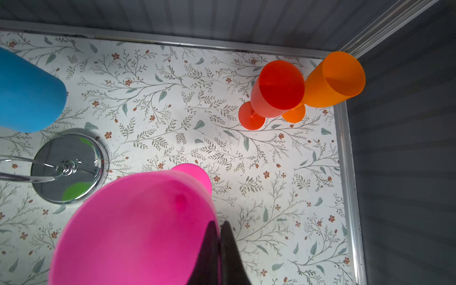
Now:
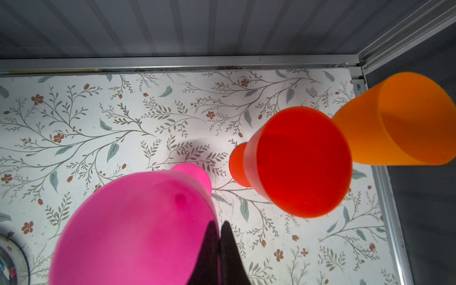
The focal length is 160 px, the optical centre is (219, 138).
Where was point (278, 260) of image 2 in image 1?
[266, 177]
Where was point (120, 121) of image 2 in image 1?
[168, 77]
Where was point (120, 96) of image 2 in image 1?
[169, 60]
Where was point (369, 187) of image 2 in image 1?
[332, 141]
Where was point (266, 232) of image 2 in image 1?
[259, 159]
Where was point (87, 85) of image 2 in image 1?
[148, 50]
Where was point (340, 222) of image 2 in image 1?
[309, 160]
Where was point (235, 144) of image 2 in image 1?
[243, 101]
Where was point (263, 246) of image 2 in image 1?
[257, 167]
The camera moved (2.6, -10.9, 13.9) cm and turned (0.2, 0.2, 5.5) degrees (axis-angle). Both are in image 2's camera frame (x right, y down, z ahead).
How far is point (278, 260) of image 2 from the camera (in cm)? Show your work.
Match in image 1: (266, 177)
Lens distortion: small, but non-square pixels can throw off triangulation
Estimated depth: about 26.9 cm
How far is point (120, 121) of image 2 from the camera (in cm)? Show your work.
Match in image 1: (168, 77)
Lens distortion: small
With the camera's turn undone = (168, 77) rotated by (-0.2, -0.2, -5.5) degrees = (162, 83)
Disparity in x = 162 - 120 = 42 px
Pixels from centre = 162 - 219 = -57 px
Depth = (focal length * move right - pixels from centre * move ahead) / disparity = (160 * 2.6 - (-57) * 13.9) / 42 = (416 - (-792.3)) / 42 = 1208.3 / 42 = 28.8 cm
